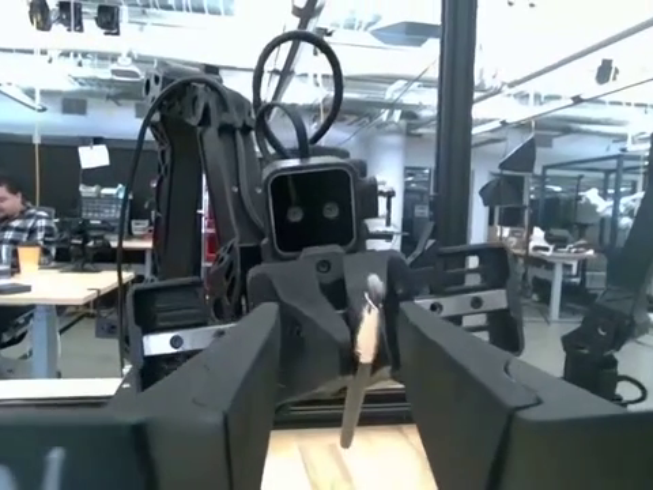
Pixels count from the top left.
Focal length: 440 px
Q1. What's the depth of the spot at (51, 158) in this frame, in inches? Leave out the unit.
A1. 149.7

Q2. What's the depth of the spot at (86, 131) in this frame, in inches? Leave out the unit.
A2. 164.3

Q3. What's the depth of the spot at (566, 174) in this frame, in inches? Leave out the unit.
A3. 181.5

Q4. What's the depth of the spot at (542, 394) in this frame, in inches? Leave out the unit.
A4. 2.5

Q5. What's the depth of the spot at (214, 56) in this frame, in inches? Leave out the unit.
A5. 165.1

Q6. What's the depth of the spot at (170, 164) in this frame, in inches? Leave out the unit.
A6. 17.1

